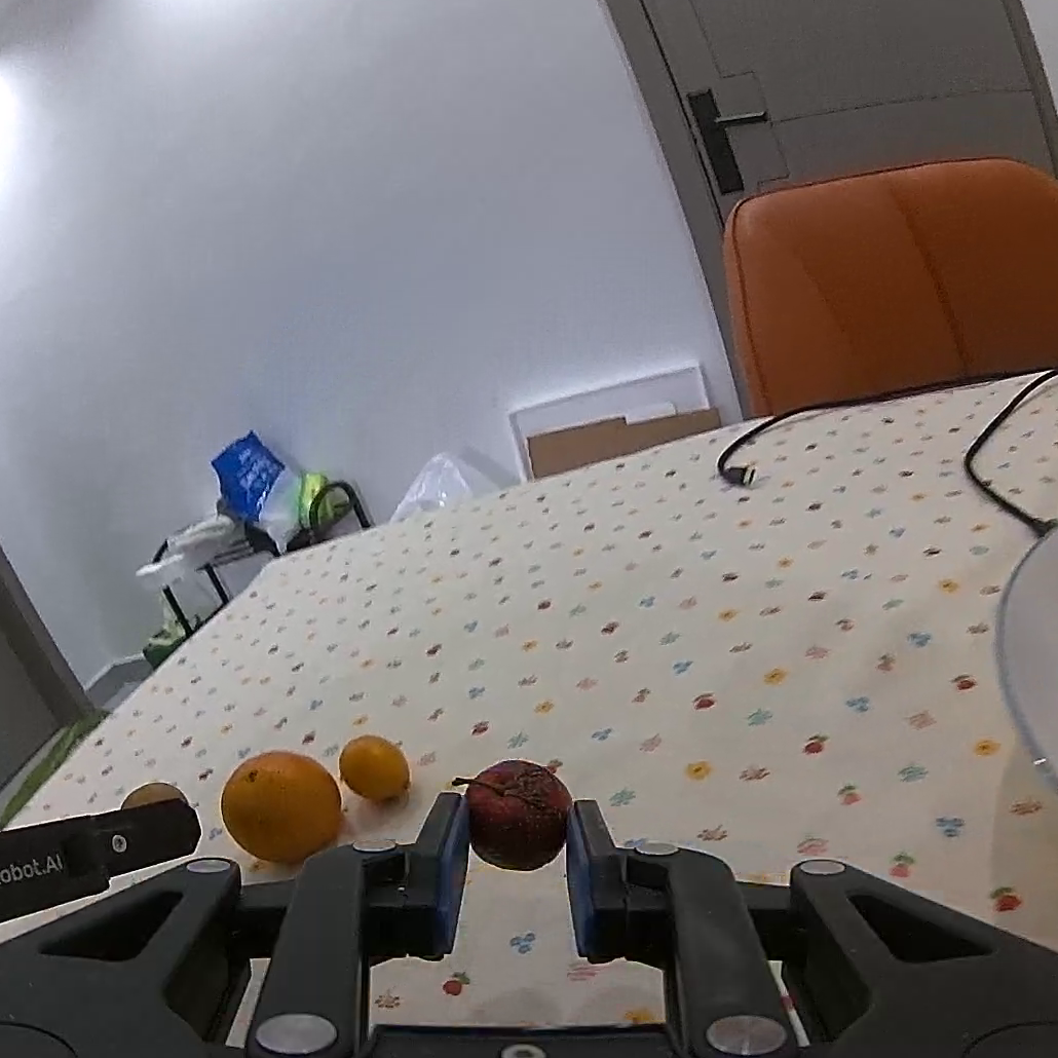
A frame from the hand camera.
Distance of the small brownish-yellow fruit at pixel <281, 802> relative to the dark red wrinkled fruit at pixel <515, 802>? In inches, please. Best guess: 5.3 inches.
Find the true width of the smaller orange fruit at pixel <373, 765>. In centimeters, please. Best guess: 2.5 centimeters.
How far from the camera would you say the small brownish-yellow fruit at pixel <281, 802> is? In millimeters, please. The depth is 242 millimeters.
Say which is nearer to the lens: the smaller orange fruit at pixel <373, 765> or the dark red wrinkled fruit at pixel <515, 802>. That's the dark red wrinkled fruit.
